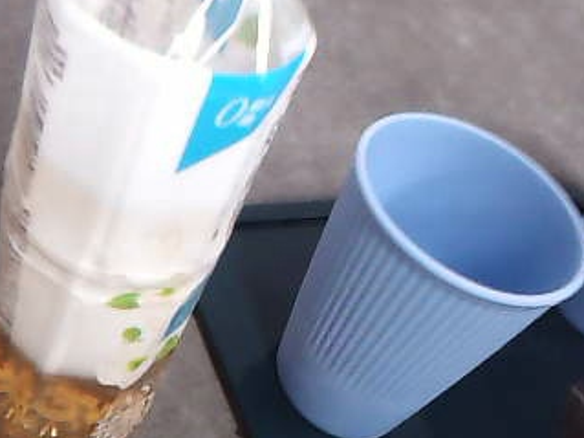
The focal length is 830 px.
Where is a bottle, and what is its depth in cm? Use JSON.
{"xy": [173, 44], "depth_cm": 16.6}
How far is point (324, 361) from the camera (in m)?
0.291
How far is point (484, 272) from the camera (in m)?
0.304
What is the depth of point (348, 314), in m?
0.271
